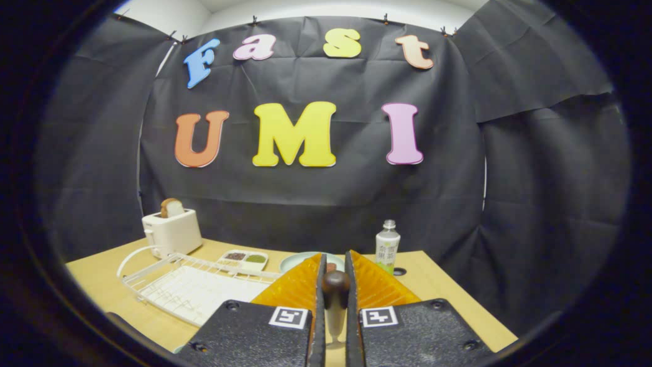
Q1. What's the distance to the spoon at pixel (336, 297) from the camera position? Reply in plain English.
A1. I'd estimate 9.3 cm.

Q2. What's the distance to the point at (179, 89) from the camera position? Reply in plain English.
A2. I'd estimate 73.3 cm.

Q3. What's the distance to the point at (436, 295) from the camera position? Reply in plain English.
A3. I'd estimate 34.7 cm.

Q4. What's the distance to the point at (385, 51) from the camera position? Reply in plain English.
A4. I'd estimate 75.8 cm.

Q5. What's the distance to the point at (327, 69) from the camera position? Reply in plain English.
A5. I'd estimate 76.7 cm.

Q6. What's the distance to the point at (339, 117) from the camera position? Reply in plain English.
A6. I'd estimate 77.3 cm.

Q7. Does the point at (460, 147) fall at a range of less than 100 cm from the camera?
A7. yes

